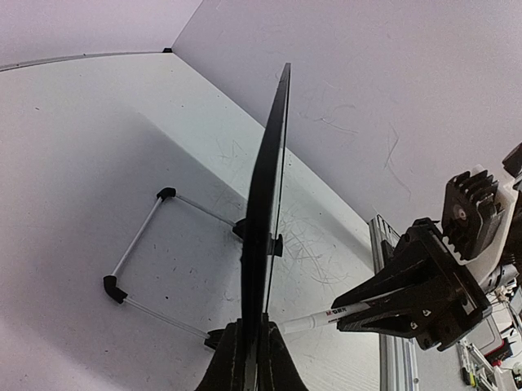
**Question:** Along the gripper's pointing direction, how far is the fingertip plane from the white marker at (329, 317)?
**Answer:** approx. 53 mm

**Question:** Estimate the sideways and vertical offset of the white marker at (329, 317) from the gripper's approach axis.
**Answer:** right by 50 mm, down by 62 mm

